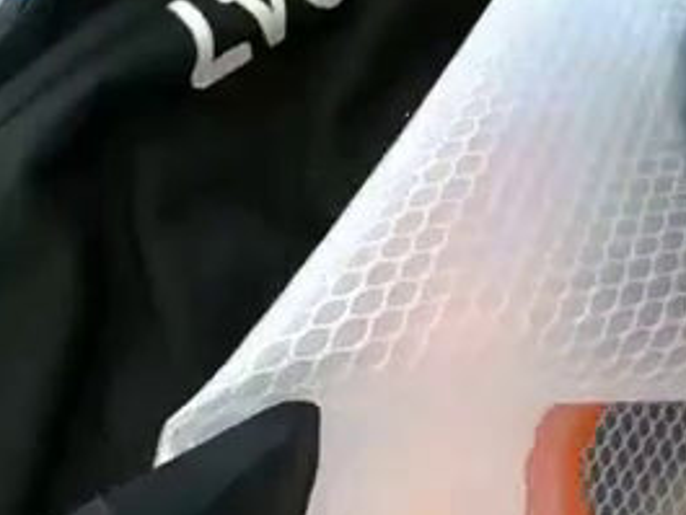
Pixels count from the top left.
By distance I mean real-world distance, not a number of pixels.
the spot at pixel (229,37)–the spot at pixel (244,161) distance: 1.5 inches.
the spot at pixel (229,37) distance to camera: 10.1 inches.
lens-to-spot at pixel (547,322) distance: 4.7 inches.
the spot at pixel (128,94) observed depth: 9.4 inches.
